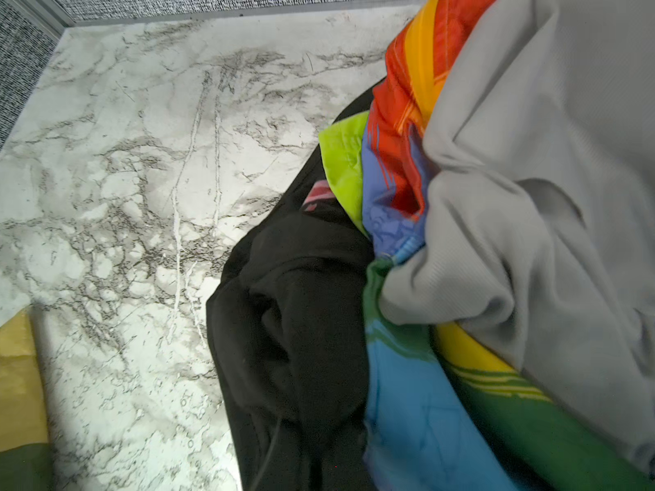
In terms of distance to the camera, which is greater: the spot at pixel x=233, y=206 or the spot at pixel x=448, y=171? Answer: The spot at pixel x=233, y=206.
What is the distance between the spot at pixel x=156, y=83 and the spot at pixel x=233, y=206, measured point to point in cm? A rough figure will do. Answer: Roughly 22 cm.
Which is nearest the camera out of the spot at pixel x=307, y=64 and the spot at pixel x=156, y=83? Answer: The spot at pixel x=307, y=64.
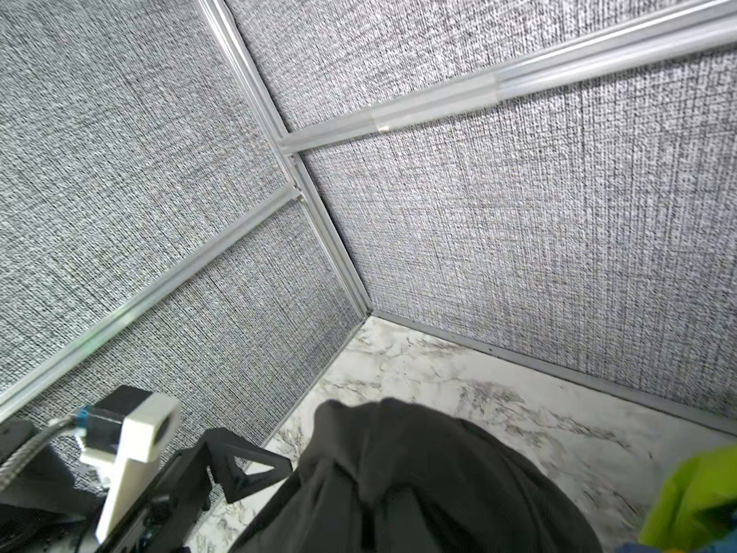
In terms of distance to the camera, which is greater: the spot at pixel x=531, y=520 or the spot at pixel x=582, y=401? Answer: The spot at pixel x=582, y=401.
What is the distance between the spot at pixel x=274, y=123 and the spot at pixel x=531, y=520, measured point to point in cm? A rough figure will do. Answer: Roughly 73 cm.
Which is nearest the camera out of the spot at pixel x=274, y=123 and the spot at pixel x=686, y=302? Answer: The spot at pixel x=686, y=302.
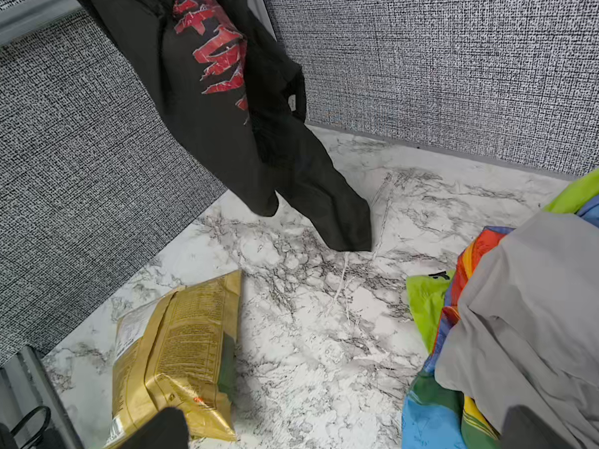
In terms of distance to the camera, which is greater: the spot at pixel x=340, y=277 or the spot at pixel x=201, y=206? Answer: The spot at pixel x=201, y=206.
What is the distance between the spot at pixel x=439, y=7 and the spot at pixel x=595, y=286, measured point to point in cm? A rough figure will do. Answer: Roughly 48 cm.
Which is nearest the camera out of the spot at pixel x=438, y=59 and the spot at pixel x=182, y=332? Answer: The spot at pixel x=182, y=332.
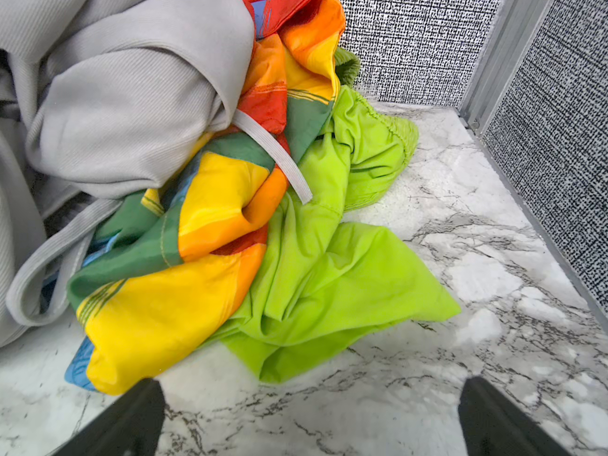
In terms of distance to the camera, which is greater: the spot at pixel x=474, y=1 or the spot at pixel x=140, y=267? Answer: The spot at pixel x=474, y=1.
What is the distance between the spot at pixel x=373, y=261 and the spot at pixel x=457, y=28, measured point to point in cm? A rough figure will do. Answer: Roughly 36 cm.
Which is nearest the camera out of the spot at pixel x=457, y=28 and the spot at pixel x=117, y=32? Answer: The spot at pixel x=117, y=32.
